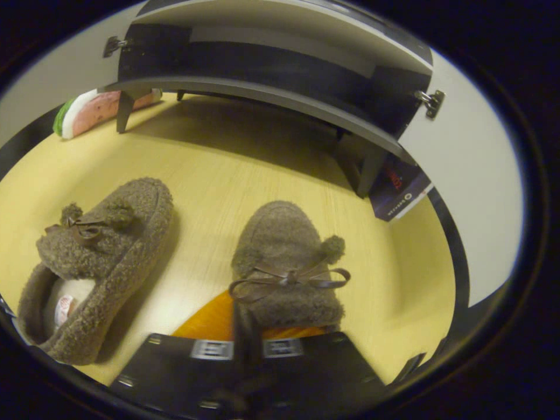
> What's the depth of the cabinet at (x=267, y=96) in this frame (m)?
0.192 m
> Answer this for the image: the dark blue packet at (x=401, y=189) closer to the camera than the point at (x=301, y=126)?
Yes
> What's farther from the viewpoint: the point at (x=86, y=250) or the point at (x=275, y=123)?
The point at (x=275, y=123)
